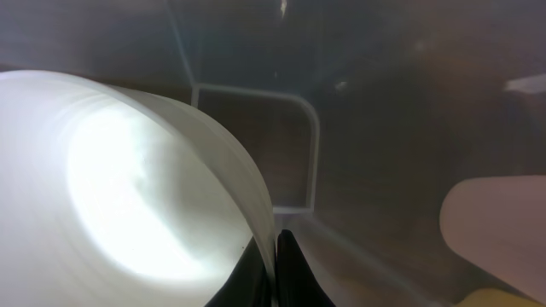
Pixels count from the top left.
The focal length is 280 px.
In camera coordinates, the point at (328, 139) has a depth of 7.1 inches.
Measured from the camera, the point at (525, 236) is 5.4 inches away.
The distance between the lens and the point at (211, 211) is 5.2 inches.
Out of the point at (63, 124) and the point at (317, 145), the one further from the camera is the point at (317, 145).
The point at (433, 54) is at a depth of 7.9 inches.
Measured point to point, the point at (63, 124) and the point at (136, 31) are 2.6 inches apart.
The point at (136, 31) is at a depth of 6.0 inches.
